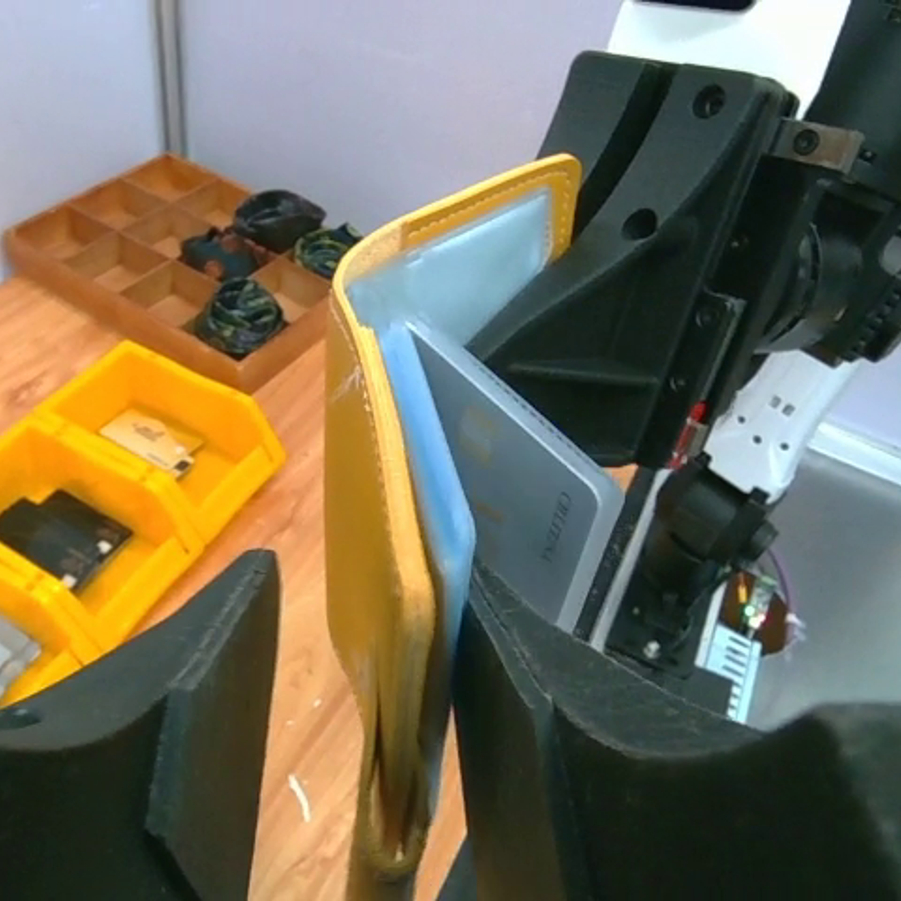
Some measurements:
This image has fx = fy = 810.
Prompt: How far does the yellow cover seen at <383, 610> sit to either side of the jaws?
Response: Right by 0.5 centimeters

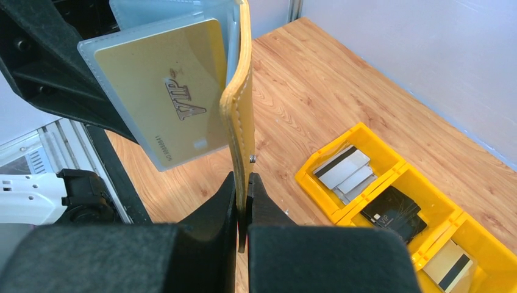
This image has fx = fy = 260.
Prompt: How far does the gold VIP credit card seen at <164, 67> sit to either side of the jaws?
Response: Left by 3.8 centimeters

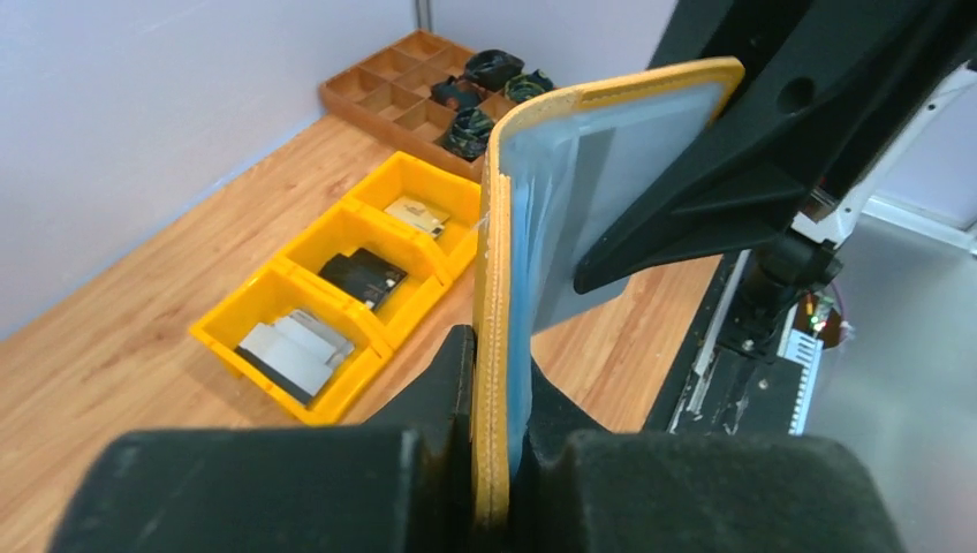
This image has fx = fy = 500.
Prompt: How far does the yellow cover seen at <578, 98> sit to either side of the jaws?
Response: Right by 1.9 centimeters

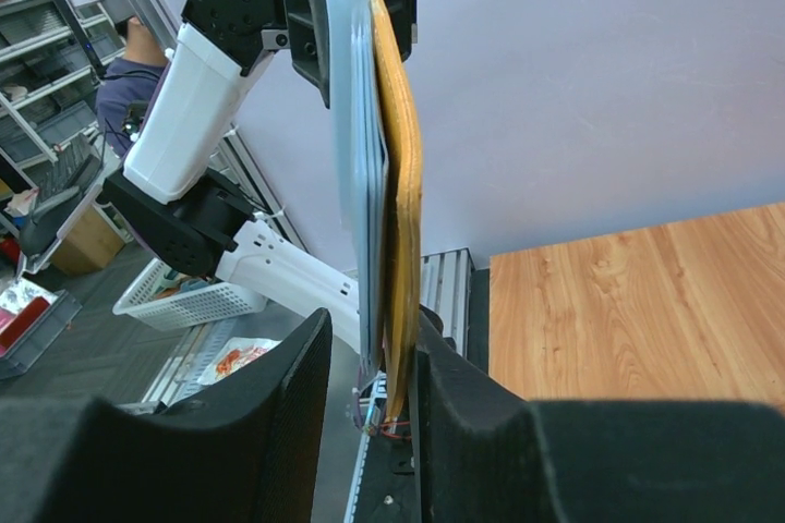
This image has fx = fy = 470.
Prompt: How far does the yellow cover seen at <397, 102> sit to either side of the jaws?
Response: Right by 0.8 centimeters

